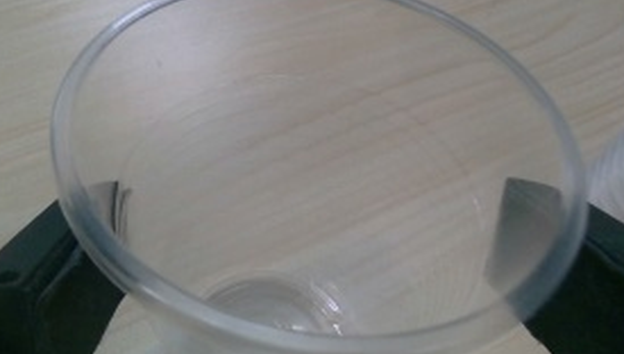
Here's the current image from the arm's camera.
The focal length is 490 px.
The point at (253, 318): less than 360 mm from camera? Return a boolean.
true
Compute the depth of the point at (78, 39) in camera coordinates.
22 cm
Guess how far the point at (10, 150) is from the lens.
17 cm
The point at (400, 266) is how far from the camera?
17 cm
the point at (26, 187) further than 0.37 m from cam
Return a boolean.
false
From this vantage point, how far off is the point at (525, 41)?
27 cm
